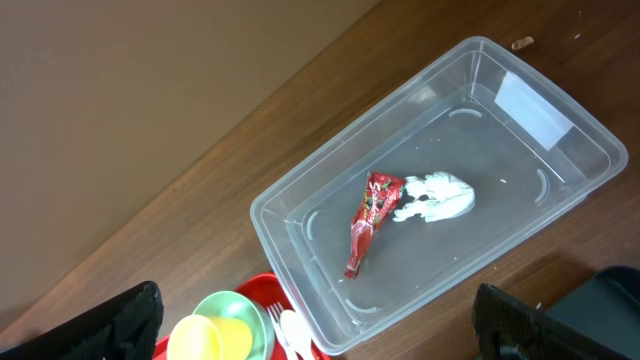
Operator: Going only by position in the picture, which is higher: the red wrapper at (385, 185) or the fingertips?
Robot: the red wrapper at (385, 185)
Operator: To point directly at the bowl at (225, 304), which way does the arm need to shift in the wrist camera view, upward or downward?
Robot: down
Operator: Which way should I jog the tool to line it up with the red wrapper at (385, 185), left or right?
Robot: right
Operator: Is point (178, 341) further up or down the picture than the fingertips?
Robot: down
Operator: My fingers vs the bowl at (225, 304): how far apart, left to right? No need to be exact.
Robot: left: 0.12 m
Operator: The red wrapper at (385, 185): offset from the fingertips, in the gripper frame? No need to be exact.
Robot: right: 0.08 m / down: 0.10 m / forward: 0.29 m
